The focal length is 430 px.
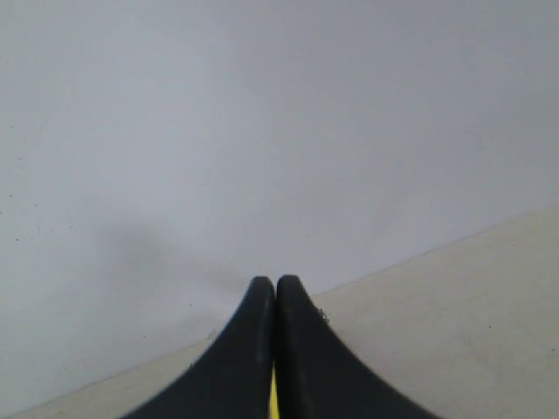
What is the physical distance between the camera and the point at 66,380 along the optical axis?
762mm

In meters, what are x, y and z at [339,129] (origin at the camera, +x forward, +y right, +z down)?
(0.650, 0.097, -0.084)

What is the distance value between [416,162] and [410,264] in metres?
0.16

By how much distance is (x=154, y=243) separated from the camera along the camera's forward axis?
2.298ft

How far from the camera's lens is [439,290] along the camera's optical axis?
1.907 feet

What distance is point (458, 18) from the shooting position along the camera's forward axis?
609 millimetres

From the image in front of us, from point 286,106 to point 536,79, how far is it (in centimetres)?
36.0

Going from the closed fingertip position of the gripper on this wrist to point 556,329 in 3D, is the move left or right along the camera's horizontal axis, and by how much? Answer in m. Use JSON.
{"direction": "right", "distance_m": 0.282}

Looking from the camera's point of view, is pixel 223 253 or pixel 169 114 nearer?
pixel 169 114

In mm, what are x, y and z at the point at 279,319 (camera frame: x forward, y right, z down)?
(96, 1, 30)

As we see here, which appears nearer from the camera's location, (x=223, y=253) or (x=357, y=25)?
(x=357, y=25)

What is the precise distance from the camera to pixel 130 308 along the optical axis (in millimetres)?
728

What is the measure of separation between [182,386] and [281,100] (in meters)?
0.60

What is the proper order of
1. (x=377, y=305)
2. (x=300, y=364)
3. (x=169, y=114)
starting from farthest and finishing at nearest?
1. (x=169, y=114)
2. (x=377, y=305)
3. (x=300, y=364)

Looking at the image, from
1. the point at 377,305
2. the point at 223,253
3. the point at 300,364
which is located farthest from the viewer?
the point at 223,253

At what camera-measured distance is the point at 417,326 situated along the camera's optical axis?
0.53 meters

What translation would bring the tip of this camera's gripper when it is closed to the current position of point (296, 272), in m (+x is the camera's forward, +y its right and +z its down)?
(0.585, 0.035, 0.109)

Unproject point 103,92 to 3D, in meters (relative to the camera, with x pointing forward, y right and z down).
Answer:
(0.646, -0.255, -0.138)

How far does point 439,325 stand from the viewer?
0.52 metres

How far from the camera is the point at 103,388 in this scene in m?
0.72

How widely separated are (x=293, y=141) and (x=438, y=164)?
8.77 inches

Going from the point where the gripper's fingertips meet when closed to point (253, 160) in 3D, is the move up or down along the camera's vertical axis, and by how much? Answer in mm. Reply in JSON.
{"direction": "up", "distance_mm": 73}

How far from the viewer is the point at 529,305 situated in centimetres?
48.4

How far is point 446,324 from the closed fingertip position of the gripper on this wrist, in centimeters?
46.0

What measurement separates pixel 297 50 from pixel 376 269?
1.195ft

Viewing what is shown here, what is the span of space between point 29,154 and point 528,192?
30.23 inches

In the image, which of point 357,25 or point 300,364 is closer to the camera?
point 300,364
